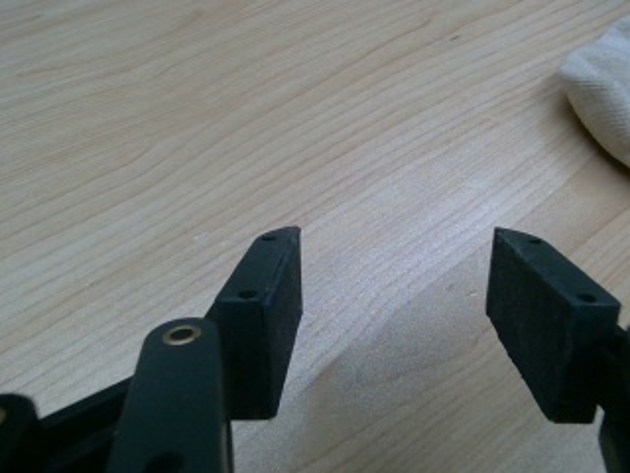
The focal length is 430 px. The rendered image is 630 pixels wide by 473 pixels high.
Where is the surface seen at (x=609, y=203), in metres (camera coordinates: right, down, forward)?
(0.106, -0.012, 0.144)

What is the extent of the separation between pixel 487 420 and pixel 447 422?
0.011m

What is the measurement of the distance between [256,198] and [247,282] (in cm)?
8.7

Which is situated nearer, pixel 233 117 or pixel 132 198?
pixel 132 198

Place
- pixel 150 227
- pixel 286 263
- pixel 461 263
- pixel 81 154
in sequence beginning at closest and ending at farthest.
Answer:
pixel 286 263 → pixel 461 263 → pixel 150 227 → pixel 81 154

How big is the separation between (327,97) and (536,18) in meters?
0.125

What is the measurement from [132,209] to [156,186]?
0.51 inches

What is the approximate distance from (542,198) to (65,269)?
0.557 ft

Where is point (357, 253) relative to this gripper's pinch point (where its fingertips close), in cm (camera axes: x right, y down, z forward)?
(-0.6, -0.2, 3.2)

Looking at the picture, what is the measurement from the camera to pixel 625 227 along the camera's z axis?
5.44 inches

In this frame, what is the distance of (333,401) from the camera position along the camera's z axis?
4.63 inches

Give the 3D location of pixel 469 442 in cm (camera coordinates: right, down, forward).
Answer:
(4.0, 5.4, 10.7)

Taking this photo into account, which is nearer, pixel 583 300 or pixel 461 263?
pixel 583 300

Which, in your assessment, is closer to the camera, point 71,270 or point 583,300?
point 583,300

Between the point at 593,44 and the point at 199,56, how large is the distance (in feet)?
0.630

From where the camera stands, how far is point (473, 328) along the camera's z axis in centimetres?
12.5

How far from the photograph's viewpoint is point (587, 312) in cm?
6.4

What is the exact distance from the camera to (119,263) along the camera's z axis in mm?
153

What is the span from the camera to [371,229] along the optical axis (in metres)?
0.149

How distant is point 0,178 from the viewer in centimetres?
18.4

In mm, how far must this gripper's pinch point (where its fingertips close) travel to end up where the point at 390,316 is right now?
25

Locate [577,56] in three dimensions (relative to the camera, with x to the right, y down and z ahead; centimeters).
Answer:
(11.1, -7.6, 17.0)

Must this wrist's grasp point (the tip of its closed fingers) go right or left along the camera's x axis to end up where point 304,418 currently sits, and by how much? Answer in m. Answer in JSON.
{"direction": "left", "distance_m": 0.023}

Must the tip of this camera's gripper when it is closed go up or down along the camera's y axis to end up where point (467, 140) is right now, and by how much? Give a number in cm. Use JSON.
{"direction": "up", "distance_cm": 4.7}

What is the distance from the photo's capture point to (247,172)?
172mm

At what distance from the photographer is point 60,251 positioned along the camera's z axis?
15.8cm

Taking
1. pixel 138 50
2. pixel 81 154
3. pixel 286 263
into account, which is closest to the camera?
pixel 286 263
